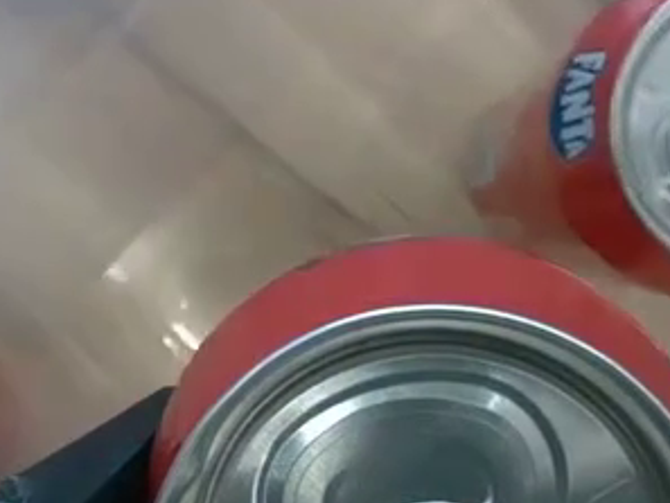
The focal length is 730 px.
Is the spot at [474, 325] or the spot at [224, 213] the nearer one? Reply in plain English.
The spot at [474, 325] is nearer the lens.

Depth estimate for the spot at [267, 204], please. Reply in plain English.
About 252mm.

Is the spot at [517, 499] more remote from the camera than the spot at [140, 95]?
No

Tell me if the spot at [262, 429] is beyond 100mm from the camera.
No

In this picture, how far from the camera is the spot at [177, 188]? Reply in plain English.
Around 252mm.

